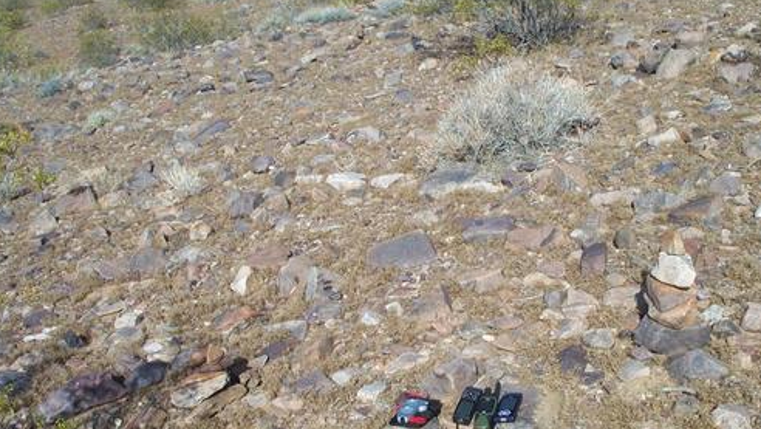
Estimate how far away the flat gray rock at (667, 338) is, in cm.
368.4
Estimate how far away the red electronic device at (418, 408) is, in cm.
349.0
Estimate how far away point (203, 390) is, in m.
3.973
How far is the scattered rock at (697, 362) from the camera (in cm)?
350.2
